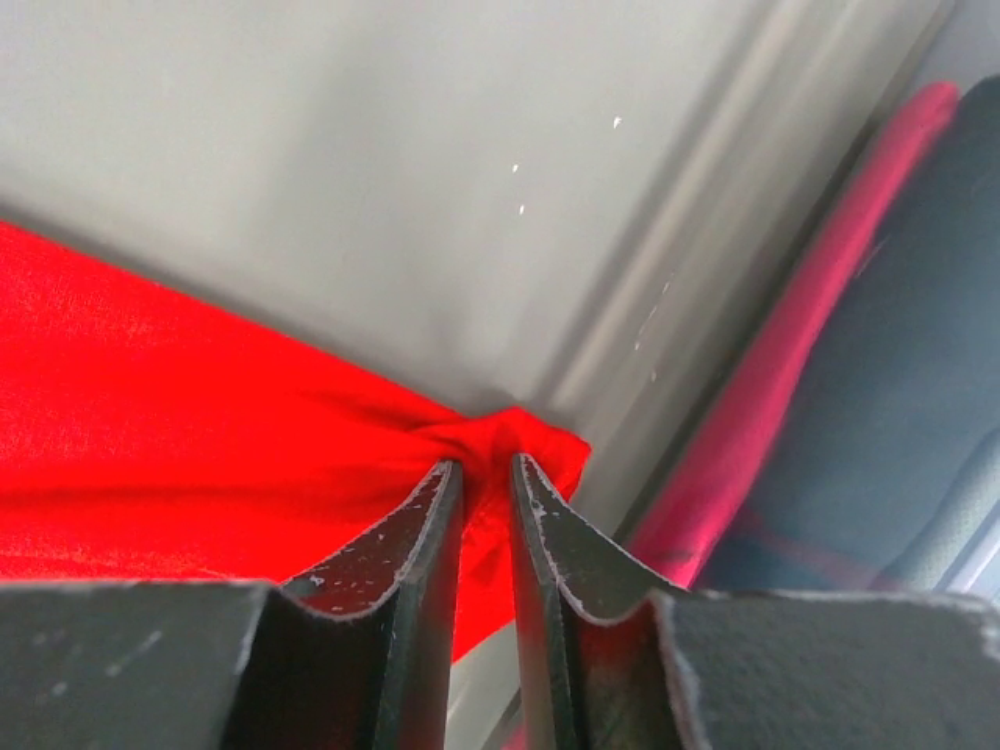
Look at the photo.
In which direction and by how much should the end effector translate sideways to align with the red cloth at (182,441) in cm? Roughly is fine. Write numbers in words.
left by six centimetres
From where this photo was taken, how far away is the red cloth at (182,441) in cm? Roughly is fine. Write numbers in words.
twelve centimetres
